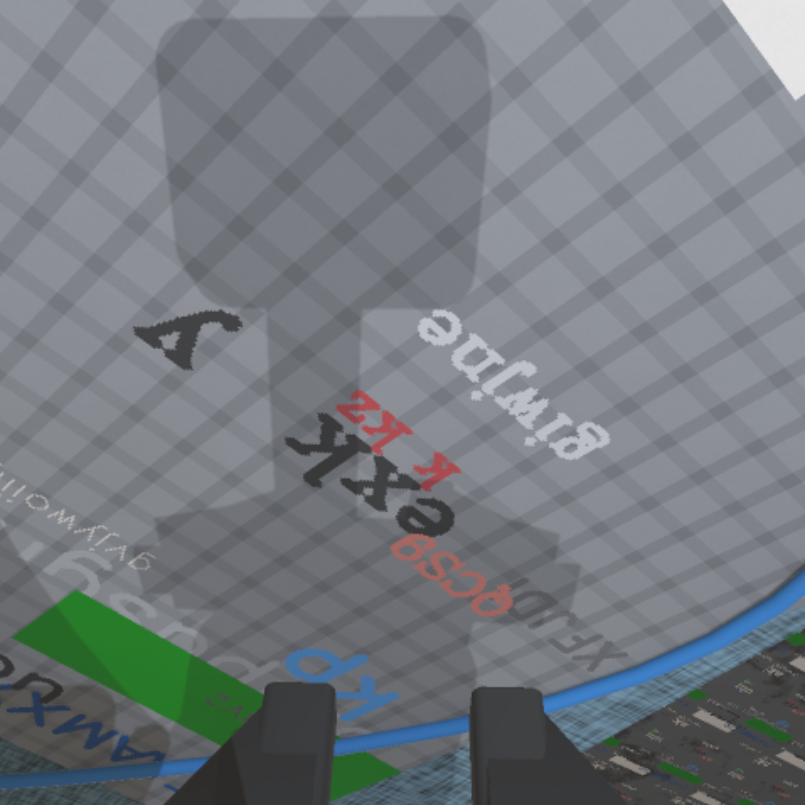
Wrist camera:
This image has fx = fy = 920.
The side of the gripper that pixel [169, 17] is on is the left.
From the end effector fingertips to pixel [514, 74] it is 3.6 inches.
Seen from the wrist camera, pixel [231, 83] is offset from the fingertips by 1.1 inches left.
